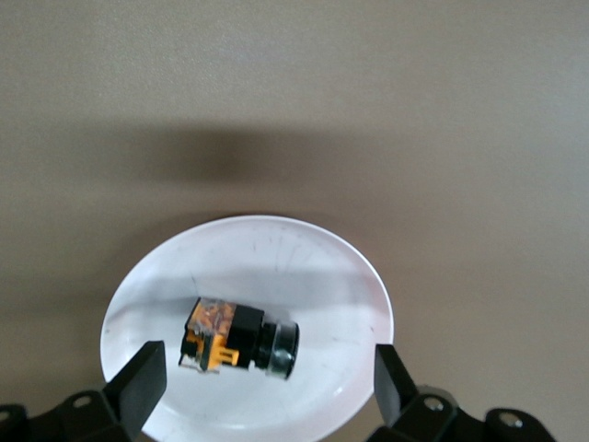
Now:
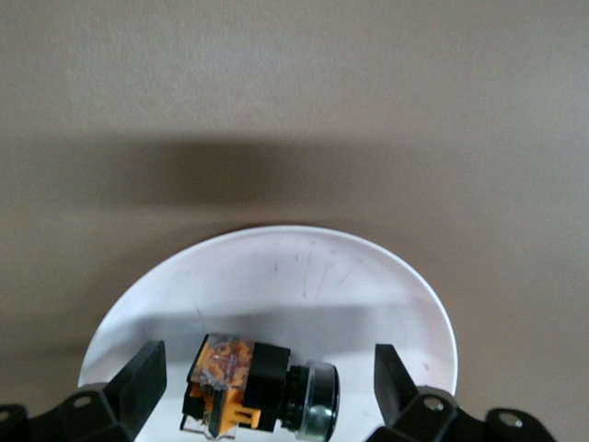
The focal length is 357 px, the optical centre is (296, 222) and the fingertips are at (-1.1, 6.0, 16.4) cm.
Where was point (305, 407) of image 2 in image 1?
[272, 351]
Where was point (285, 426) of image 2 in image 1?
[257, 366]
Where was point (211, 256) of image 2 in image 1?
[204, 237]
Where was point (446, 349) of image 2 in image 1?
[386, 314]
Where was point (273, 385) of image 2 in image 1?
[249, 334]
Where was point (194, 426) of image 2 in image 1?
[189, 363]
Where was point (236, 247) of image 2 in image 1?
[224, 230]
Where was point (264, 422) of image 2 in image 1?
[241, 360]
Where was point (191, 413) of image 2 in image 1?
[187, 353]
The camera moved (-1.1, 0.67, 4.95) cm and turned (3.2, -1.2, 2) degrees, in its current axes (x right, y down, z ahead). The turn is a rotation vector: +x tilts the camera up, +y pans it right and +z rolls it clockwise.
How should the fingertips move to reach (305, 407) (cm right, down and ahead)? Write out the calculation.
In image 1: (272, 351)
Lens distortion: small
Corrected for the turn = (272, 351) rotated by (-3.2, 1.2, -2) degrees = (284, 375)
Disparity in y = 375 − 407 = -32 px
Pixels from centre = 375 − 222 = 153 px
Depth = (focal length × move down − pixels from centre × move ahead) ÷ disparity = (357 × 0.67 − 153 × 4.95) ÷ (-32) = (239.19 − 757.35) ÷ (-32) = -518.16 ÷ (-32) = 16.2 cm
Right of the camera = (x − centre x) × depth ÷ focal length = (305 − 296) × 16.2 ÷ 357 = 0.4 cm
Down from the camera = (y − centre y) × depth ÷ focal length = (407 − 222) × 16.2 ÷ 357 = 8.4 cm
Offset = (right, down, depth) − fingertips = (0.4, 8.4, 16.2) − (-1.1, 6.0, 16.4) = (1.5, 2.4, -0.2) cm
Between the fingers? no
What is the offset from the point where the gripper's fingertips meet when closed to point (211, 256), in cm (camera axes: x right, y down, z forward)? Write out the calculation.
In image 1: (204, 237)
Lens distortion: small
Corrected for the turn = (204, 237) rotated by (-3.2, 1.2, -2) degrees = (212, 260)
Disparity in y = 260 − 256 = 4 px, too small to triangulate
Depth by eye ≈ 16.2 cm
Right of the camera = (x − centre x) × depth ÷ focal length = (211 − 296) × 16.2 ÷ 357 = -3.9 cm
Down from the camera = (y − centre y) × depth ÷ focal length = (256 − 222) × 16.2 ÷ 357 = 1.5 cm
Offset = (right, down, depth) − fingertips = (-3.9, 1.5, 16.2) − (-1.1, 6.0, 16.4) = (-2.8, -4.5, -0.2) cm
Between the fingers? no
